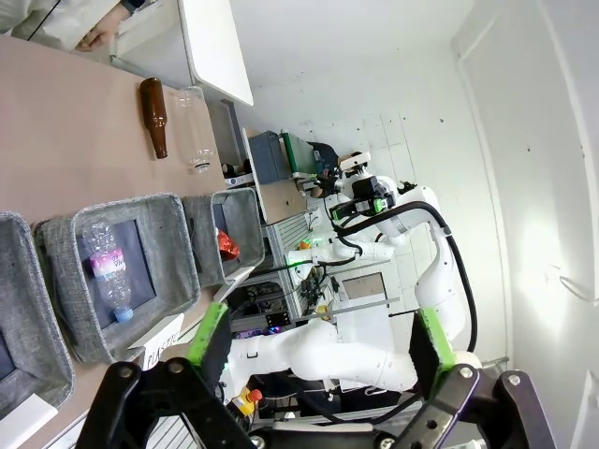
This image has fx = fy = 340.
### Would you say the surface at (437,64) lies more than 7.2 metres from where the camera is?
No

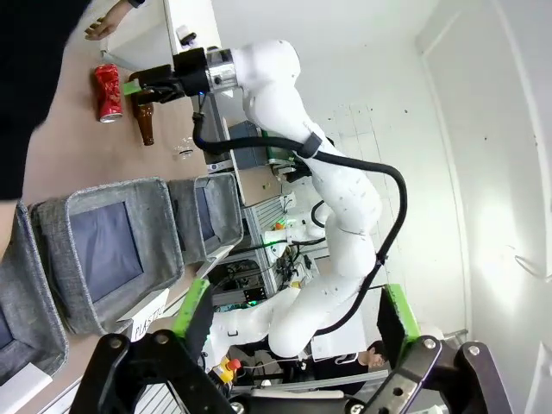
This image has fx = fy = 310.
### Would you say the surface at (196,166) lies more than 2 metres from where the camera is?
No

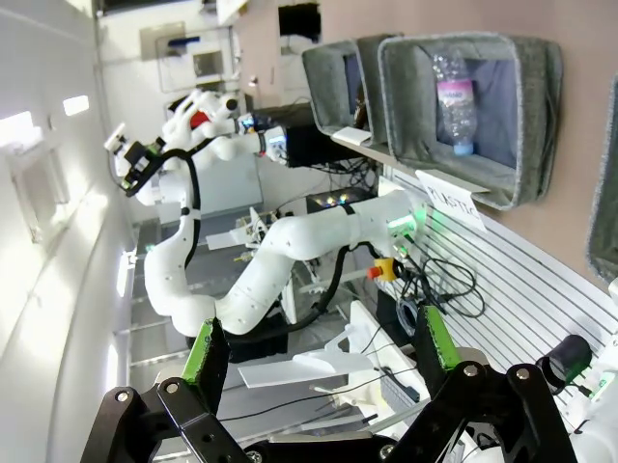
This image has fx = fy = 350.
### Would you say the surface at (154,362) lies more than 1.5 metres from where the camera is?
Yes

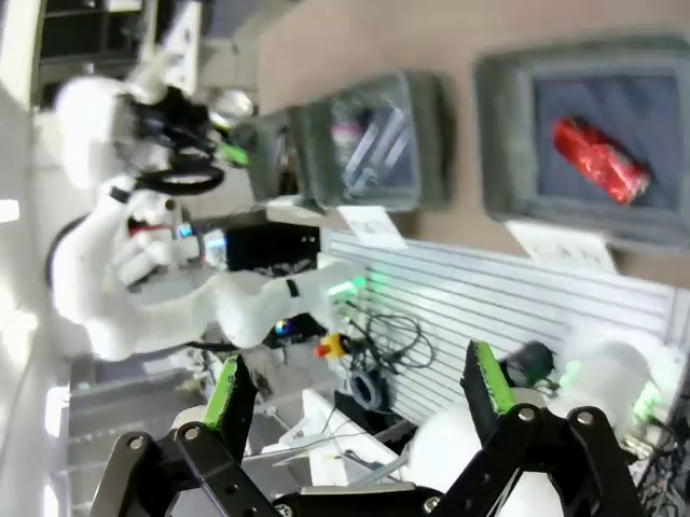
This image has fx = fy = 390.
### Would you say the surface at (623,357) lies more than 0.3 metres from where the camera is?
Yes

